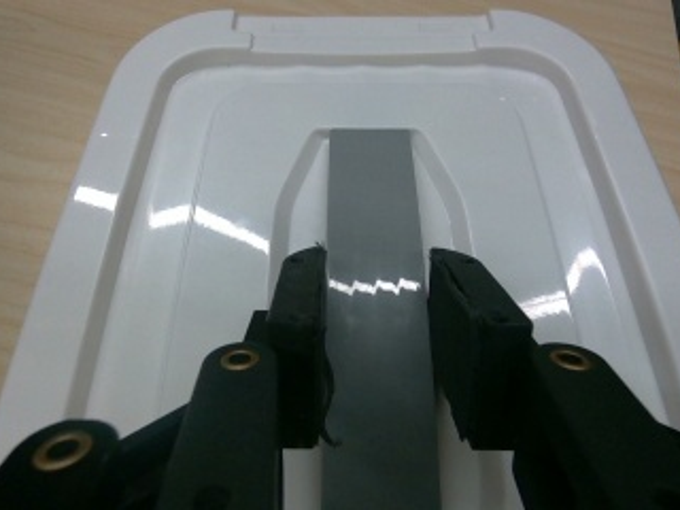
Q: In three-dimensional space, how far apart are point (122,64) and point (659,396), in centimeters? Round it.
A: I'd say 21 centimeters.
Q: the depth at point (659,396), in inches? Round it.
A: Depth: 5 inches.
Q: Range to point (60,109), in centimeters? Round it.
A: It's about 18 centimeters away.
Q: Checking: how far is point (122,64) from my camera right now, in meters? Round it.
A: It's about 0.18 meters away.
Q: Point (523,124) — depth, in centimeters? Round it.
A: 18 centimeters, roughly.
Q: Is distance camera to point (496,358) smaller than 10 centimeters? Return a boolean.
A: True
